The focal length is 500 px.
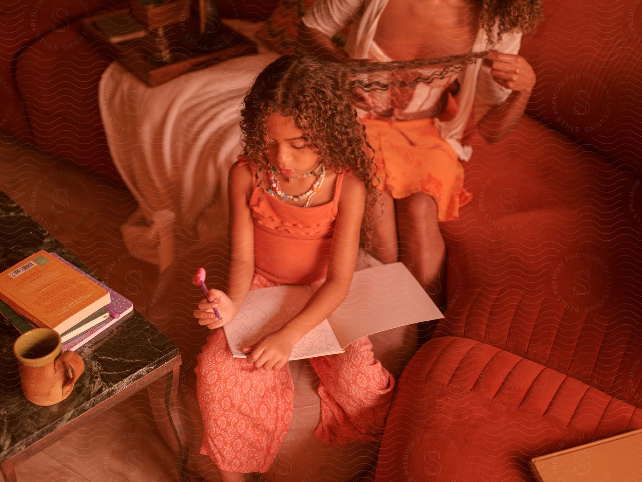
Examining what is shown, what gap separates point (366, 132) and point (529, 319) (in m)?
0.52

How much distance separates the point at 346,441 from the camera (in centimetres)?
104

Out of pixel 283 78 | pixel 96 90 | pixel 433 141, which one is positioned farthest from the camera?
pixel 96 90

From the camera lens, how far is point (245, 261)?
1104 millimetres

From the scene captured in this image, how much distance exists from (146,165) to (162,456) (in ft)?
2.54

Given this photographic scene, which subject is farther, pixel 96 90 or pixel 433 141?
pixel 96 90

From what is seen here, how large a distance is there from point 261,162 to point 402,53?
0.37 metres

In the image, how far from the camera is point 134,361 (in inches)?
35.9

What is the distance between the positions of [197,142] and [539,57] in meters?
0.82

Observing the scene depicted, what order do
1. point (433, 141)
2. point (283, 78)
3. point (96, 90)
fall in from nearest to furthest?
point (283, 78) → point (433, 141) → point (96, 90)

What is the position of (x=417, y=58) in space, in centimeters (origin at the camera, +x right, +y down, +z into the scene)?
(20, -38, 104)

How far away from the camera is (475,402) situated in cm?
96

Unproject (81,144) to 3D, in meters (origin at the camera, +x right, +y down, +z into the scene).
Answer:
(-0.77, -0.31, 1.62)

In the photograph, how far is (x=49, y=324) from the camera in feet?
2.90

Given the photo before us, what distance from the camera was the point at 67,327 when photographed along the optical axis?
900 mm

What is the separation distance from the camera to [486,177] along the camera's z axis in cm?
107

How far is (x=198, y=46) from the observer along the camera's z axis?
132 centimetres

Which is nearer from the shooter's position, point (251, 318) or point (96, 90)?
point (251, 318)

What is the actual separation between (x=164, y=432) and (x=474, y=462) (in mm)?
695

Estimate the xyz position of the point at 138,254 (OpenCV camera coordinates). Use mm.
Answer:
(-547, 41, 1517)

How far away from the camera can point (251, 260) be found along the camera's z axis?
1.12 meters

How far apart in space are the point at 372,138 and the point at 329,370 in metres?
0.50
